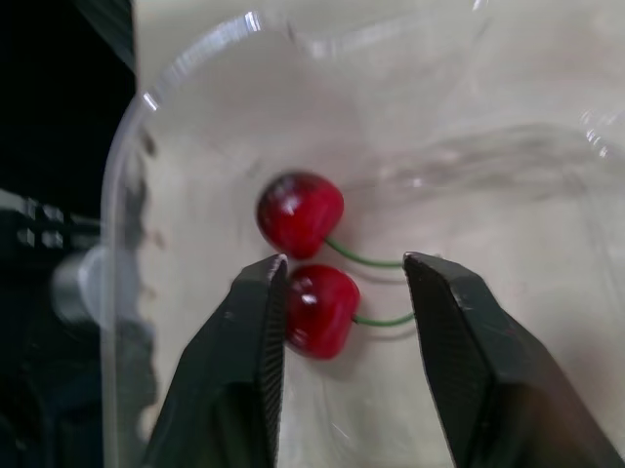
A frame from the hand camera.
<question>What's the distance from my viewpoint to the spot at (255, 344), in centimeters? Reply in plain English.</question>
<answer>The z-distance from the camera to the spot at (255, 344) is 6.3 centimeters.</answer>
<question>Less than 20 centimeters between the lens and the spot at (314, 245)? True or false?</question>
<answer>true</answer>
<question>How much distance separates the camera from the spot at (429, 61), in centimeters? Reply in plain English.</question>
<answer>The spot at (429, 61) sits 15.1 centimeters from the camera.</answer>
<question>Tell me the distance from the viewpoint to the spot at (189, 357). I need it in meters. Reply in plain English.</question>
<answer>In camera coordinates, the spot at (189, 357) has a depth of 0.063 meters.</answer>
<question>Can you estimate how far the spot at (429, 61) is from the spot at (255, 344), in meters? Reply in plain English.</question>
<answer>A string stretched from the spot at (255, 344) to the spot at (429, 61) would measure 0.136 meters.</answer>
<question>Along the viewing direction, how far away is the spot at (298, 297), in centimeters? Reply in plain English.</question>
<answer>The spot at (298, 297) is at a depth of 12.8 centimeters.</answer>
